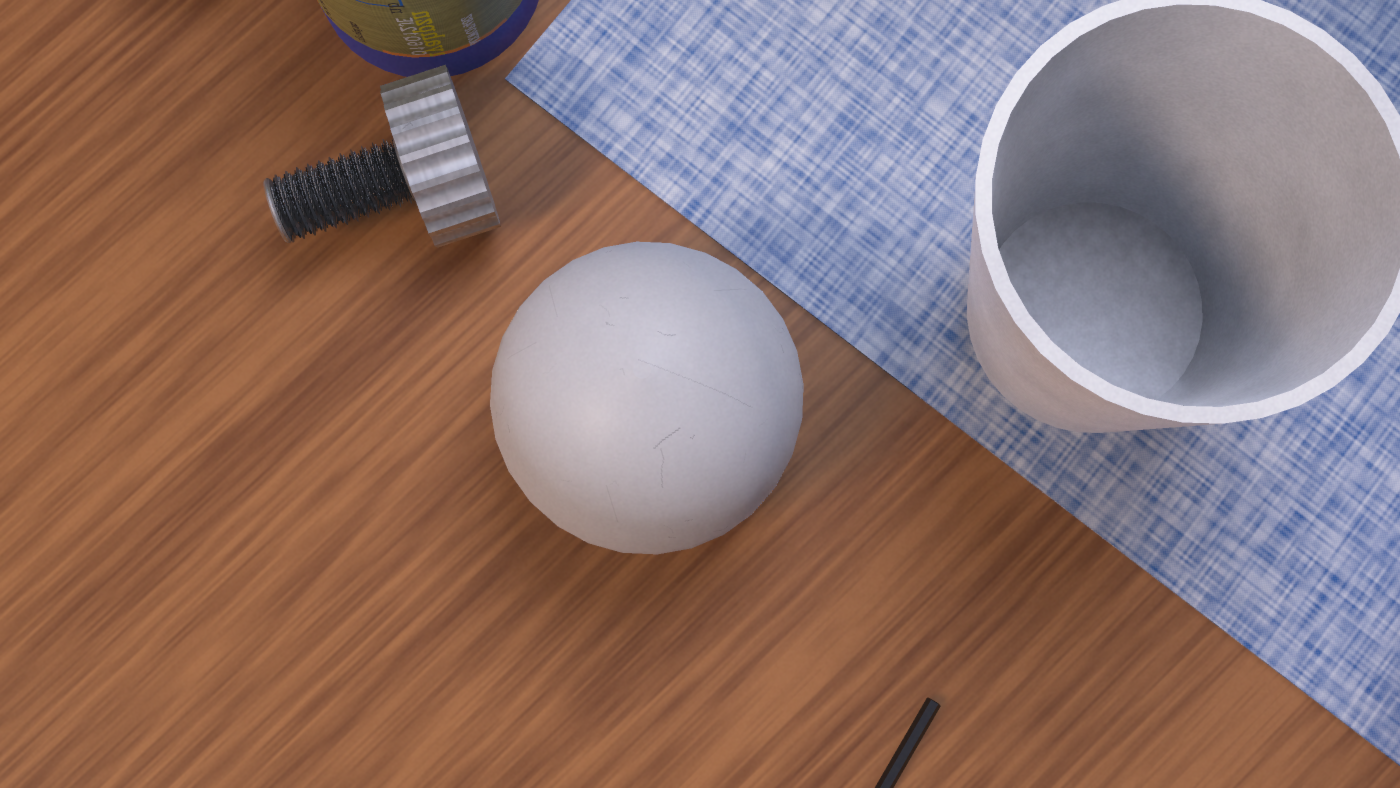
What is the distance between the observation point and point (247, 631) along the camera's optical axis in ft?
1.356

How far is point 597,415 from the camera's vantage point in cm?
35.6

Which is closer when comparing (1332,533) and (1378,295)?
(1378,295)

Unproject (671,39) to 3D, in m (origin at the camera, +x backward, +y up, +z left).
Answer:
(-0.435, 0.085, 0.007)

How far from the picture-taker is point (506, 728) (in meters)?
0.410

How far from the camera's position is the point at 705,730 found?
1.343 feet

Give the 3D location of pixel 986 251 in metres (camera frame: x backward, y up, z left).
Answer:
(-0.327, 0.026, -0.052)

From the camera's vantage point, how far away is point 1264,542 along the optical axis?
16.34 inches

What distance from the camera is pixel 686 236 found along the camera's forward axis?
0.428 meters

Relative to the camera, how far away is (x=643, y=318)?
0.358 meters

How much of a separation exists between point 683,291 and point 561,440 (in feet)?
0.126

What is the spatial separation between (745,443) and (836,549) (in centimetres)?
6.3

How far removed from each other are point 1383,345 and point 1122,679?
100mm

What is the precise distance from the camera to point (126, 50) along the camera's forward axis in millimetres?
436

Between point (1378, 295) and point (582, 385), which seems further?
point (582, 385)

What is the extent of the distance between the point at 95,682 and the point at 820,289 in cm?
18.9

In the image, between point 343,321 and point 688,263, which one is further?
point 343,321
